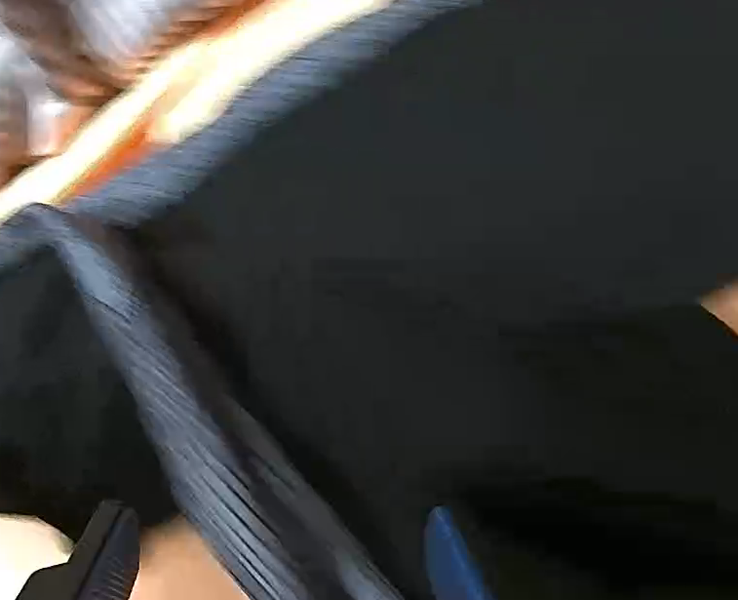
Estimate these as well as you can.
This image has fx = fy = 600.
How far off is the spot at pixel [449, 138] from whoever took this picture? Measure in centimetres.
It's 17.3 cm away.
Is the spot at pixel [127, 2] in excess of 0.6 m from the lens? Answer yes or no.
no
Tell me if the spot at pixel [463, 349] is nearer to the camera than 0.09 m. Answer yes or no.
no
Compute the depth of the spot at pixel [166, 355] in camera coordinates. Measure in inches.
Roughly 6.7 in from the viewpoint.
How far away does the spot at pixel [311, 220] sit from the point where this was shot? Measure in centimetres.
18.6 cm from the camera.
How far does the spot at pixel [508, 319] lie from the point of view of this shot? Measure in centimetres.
I'd say 15.5 cm.
